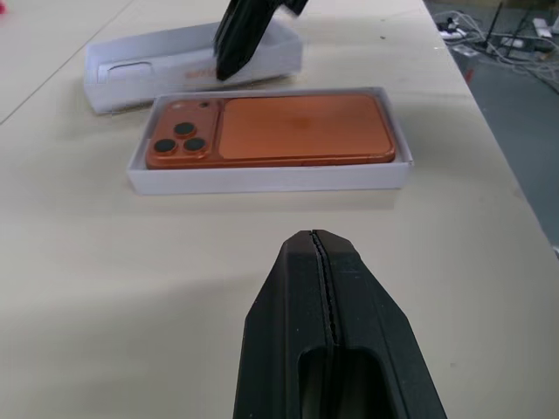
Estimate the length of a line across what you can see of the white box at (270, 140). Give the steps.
Actual size ≈ 18.8 cm
Edge pixels: (139, 144), (404, 137)
Size in pixels = √((404 − 139)² + (144 − 137)²) = 265 px
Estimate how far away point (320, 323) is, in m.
0.061
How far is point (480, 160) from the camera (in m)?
0.244
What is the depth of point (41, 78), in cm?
34.1
